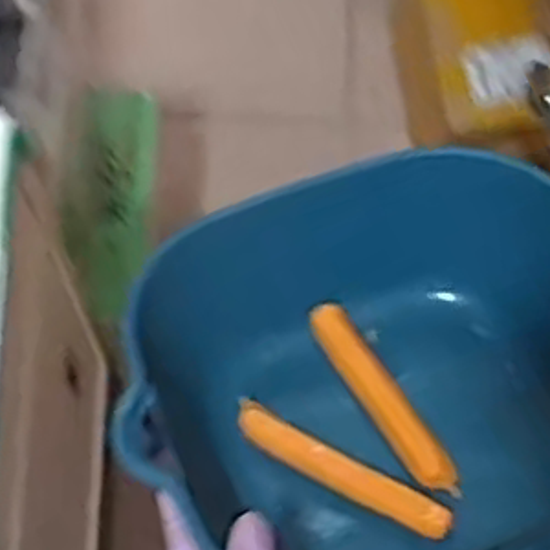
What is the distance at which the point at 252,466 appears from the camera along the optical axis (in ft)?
1.903

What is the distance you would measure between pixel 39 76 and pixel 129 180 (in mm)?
385

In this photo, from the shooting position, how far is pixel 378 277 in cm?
62.6

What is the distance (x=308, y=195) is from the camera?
606 mm

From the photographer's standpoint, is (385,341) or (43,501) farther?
(43,501)

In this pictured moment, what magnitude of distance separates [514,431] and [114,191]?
0.640 metres

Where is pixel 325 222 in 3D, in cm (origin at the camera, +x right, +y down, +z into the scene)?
(2.9, -3.0, 61.4)

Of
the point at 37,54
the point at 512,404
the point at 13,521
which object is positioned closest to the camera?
the point at 512,404

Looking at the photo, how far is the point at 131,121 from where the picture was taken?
1167mm

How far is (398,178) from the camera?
23.48 inches

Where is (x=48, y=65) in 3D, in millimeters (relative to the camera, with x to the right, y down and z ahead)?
(-171, -158, 806)

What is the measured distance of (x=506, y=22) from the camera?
1381 millimetres

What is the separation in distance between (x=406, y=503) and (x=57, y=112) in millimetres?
422

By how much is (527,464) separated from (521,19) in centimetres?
88.9

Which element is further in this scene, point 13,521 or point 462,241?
point 13,521

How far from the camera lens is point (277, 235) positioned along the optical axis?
61.6cm

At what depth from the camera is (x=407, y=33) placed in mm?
1422

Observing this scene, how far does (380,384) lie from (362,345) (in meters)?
0.031

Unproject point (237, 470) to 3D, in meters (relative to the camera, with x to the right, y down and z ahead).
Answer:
(-0.020, 0.105, 0.576)

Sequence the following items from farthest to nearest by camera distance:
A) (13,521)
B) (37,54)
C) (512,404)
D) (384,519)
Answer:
(37,54) → (13,521) → (512,404) → (384,519)

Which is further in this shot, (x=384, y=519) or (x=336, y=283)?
(x=336, y=283)

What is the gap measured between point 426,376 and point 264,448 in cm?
11.5
